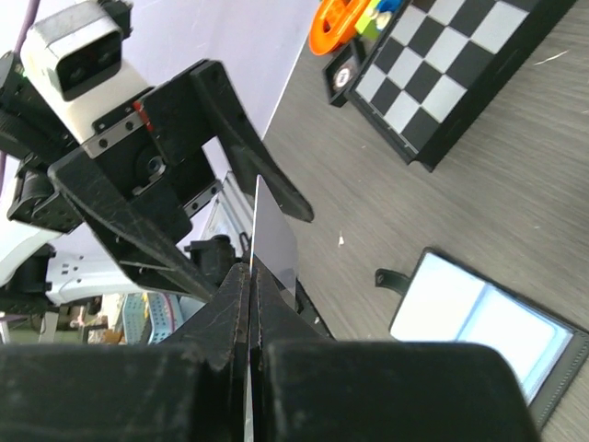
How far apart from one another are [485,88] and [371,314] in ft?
0.88

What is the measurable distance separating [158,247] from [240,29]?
60.4cm

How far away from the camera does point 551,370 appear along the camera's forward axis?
316 mm

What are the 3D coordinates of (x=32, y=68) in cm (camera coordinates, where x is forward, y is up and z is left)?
(21.5, 8.8, 15.1)

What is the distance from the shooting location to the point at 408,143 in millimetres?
427

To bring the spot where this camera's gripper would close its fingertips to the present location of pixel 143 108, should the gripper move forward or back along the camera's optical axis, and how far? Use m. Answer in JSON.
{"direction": "forward", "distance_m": 0.087}

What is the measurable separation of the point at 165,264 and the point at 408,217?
31.0 centimetres

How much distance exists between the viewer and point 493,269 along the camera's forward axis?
373 mm

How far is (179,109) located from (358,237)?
12.66 inches

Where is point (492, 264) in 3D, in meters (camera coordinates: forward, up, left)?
(0.374, -0.040, -0.178)

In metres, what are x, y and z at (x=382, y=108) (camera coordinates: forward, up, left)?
(0.467, 0.129, -0.100)

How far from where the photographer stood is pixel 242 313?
0.09m

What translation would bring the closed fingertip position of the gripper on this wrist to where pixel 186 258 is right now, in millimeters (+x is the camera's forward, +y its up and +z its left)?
(77, -4, 46)

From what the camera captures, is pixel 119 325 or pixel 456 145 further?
pixel 119 325

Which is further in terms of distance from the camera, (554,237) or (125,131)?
(554,237)

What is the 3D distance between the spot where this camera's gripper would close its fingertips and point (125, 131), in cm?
14.5

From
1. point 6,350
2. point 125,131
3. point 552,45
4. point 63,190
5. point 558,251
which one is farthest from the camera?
point 552,45

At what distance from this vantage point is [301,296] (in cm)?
59.3

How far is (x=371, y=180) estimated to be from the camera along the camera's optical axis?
0.52m

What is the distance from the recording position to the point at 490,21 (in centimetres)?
37.2

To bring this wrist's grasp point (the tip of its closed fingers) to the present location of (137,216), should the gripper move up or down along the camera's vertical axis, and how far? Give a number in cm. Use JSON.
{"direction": "up", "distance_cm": 2.0}

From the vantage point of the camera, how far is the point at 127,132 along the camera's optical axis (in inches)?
9.40

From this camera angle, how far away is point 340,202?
0.56m

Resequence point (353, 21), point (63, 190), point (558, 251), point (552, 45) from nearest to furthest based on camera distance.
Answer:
point (63, 190) → point (558, 251) → point (552, 45) → point (353, 21)

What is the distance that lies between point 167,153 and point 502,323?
0.30 metres

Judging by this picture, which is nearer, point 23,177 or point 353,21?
point 23,177

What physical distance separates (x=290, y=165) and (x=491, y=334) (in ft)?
1.37
